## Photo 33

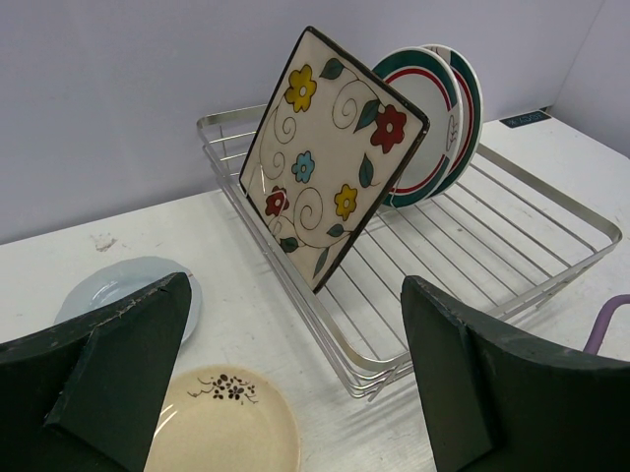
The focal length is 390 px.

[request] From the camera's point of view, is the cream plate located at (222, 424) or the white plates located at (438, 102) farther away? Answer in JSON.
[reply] {"estimate": "white plates"}
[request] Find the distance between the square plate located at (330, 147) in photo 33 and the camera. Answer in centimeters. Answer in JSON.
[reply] {"estimate_cm": 39.0}
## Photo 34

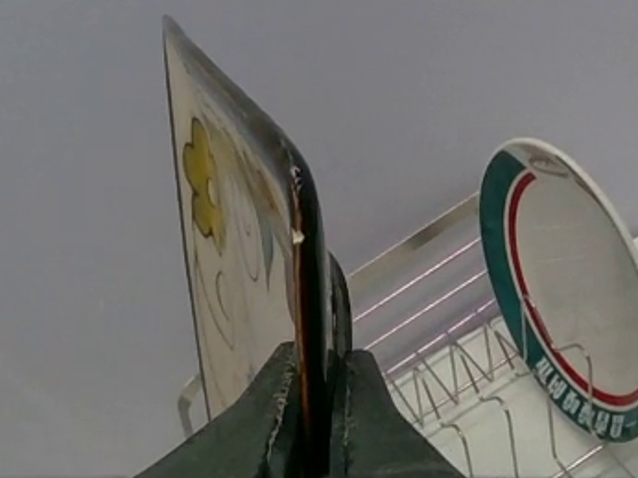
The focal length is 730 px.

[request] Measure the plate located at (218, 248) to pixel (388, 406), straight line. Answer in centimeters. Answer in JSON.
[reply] {"estimate_cm": 12.2}
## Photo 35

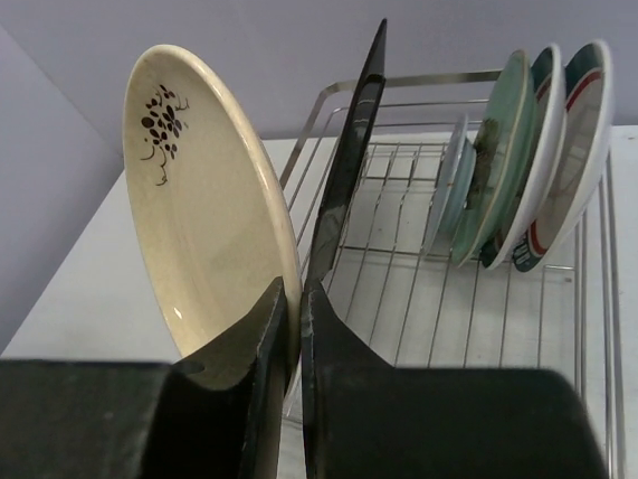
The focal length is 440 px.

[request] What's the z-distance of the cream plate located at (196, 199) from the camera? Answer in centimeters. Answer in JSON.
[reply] {"estimate_cm": 20.6}
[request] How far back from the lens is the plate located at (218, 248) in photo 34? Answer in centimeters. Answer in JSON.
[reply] {"estimate_cm": 21.8}
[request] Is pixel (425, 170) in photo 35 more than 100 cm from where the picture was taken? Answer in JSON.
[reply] {"estimate": false}
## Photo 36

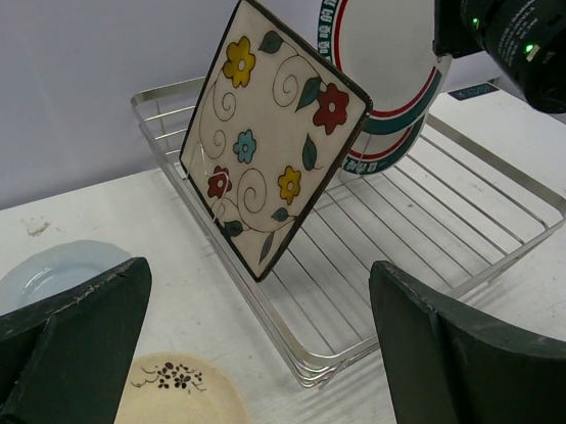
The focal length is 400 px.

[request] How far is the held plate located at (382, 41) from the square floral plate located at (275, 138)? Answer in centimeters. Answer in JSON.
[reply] {"estimate_cm": 17.8}
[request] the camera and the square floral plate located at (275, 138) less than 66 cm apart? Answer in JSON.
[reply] {"estimate": true}
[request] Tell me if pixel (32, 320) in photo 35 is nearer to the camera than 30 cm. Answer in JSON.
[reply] {"estimate": false}
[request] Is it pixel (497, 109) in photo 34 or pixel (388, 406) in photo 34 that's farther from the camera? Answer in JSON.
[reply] {"estimate": "pixel (497, 109) in photo 34"}
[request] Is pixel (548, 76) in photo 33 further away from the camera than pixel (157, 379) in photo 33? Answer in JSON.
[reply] {"estimate": true}
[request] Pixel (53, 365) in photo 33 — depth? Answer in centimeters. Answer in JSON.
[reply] {"estimate_cm": 7.3}
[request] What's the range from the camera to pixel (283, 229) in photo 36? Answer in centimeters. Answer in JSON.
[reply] {"estimate_cm": 37.3}
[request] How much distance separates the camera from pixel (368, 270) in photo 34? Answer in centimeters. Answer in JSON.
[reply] {"estimate_cm": 56.8}
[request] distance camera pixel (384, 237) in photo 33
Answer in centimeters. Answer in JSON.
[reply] {"estimate_cm": 51.5}
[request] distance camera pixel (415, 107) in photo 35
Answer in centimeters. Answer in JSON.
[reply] {"estimate_cm": 57.7}
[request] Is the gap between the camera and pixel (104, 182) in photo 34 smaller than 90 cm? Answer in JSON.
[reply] {"estimate": true}
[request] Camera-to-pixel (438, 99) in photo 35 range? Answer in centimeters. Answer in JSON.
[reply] {"estimate_cm": 56.6}
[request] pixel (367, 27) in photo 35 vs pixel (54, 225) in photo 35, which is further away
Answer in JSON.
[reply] {"estimate": "pixel (54, 225) in photo 35"}
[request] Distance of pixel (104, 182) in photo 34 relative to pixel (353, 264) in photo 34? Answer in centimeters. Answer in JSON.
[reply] {"estimate_cm": 19.7}
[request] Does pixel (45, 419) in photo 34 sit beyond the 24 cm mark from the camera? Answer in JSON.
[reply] {"estimate": true}
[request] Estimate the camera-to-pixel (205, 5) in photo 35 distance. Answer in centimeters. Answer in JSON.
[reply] {"estimate_cm": 55.0}
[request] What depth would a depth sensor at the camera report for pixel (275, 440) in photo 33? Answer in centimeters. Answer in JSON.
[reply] {"estimate_cm": 33.0}
